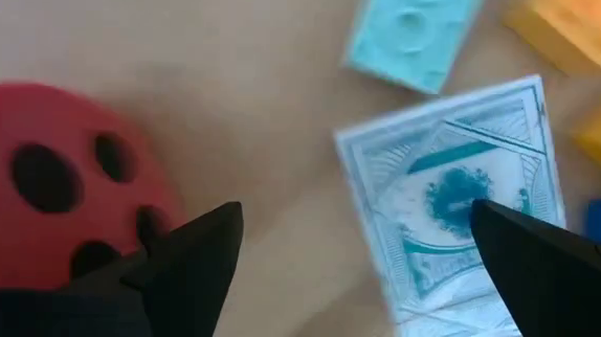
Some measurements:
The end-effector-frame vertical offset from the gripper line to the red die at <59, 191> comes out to 1.7 cm up.
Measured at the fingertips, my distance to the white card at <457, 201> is 4.1 cm.
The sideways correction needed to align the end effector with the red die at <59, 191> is 7.8 cm to the left.
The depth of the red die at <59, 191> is 8.6 cm.
